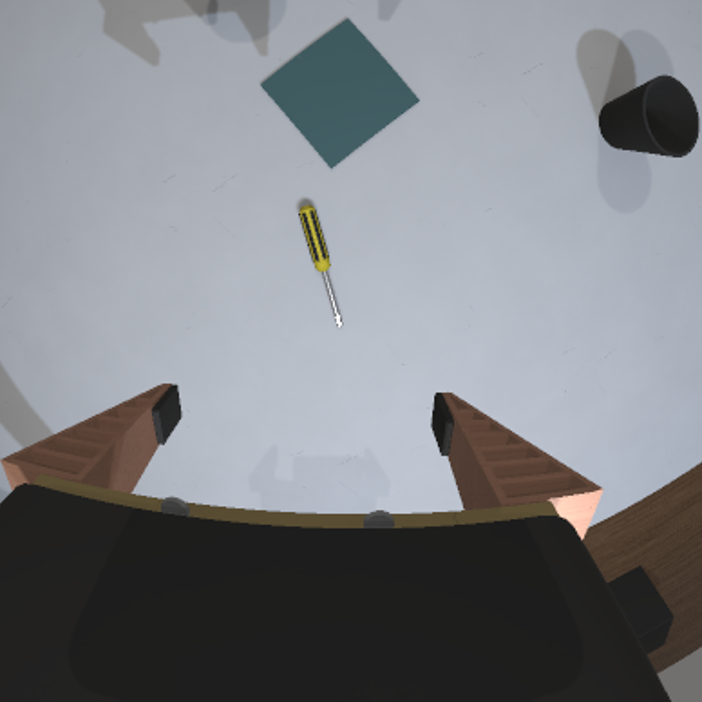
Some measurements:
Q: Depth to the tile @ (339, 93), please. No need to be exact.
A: 31cm, roughly.
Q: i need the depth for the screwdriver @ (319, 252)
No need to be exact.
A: Estimated at 35cm.
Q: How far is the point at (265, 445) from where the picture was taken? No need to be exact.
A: That's 44cm.
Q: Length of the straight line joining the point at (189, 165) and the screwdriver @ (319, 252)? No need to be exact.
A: Estimated: 14cm.
